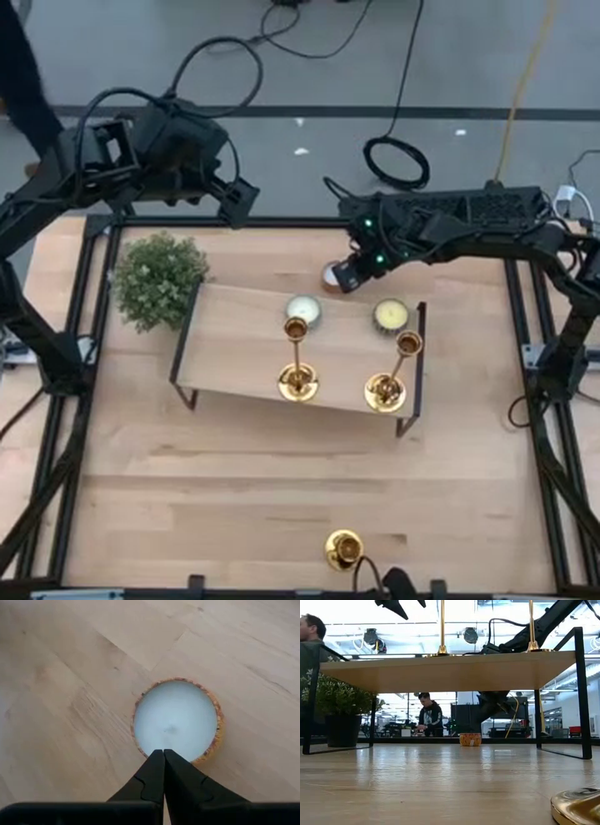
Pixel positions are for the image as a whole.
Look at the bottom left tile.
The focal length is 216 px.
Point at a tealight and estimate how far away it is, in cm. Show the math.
Position in the image: (177, 728)
Edge pixels: (133, 713), (223, 725)
Apparent span = √((223 − 133)² + (725 − 713)²) = 91 px
True span ≈ 5.9 cm
Distance = focal length × true span ÷ apparent span = 216 × 5.9 ÷ 91 = 14.0 cm
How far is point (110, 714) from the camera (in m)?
0.20
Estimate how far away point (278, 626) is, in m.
0.15
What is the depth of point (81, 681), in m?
0.21
